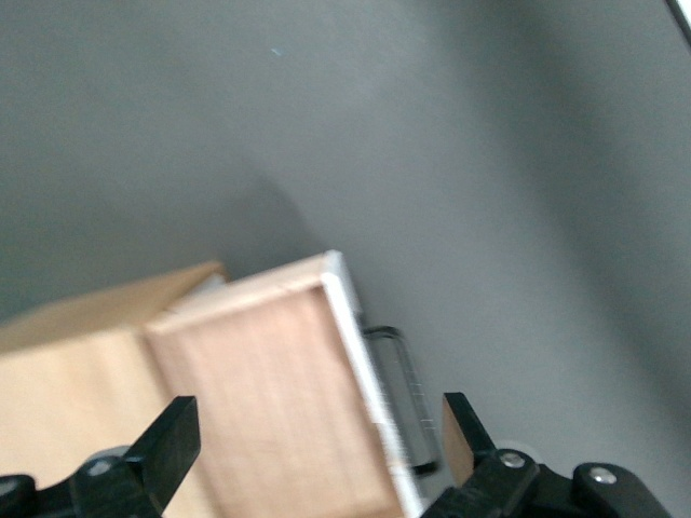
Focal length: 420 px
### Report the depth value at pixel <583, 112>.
about 457 mm

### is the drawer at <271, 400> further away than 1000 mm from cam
nope

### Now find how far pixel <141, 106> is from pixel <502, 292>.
about 486 mm

